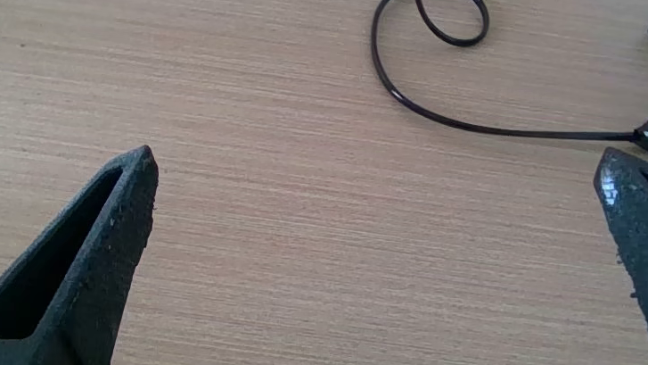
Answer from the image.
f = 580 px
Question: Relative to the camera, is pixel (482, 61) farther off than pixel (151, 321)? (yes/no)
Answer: Yes

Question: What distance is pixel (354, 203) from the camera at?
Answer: 27.7 cm

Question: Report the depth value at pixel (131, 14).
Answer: 33.8 cm

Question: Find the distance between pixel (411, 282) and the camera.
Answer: 25.6 cm

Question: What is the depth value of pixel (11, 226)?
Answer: 25.9 cm

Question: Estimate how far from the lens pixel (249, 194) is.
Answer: 27.6 cm

